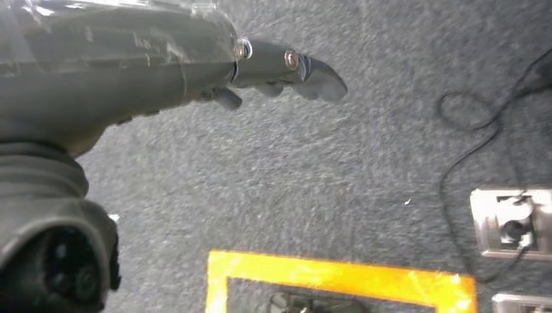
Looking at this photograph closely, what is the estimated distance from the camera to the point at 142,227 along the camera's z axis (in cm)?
68.2

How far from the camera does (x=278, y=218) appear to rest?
610 mm

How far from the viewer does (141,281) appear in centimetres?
65.9

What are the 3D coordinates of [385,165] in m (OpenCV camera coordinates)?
(0.218, 0.022, 0.561)

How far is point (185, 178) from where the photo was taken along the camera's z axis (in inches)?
26.57

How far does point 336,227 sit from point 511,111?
0.387 m

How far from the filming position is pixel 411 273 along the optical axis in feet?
1.676

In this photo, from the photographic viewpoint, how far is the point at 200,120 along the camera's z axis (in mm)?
693

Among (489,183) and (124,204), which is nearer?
(489,183)

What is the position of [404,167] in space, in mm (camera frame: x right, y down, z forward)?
(251, 27, 548)

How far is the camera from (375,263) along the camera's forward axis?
0.534m

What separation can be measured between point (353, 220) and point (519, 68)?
42.0cm

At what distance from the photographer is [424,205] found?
0.525 m

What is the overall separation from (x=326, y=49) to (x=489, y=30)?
0.319m

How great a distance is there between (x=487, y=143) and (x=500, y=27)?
0.233m

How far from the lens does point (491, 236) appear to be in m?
0.479

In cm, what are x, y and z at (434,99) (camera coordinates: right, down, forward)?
(31.3, -10.8, 55.3)

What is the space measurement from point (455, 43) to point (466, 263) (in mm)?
421

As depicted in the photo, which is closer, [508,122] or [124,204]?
[508,122]

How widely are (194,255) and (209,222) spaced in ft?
0.272
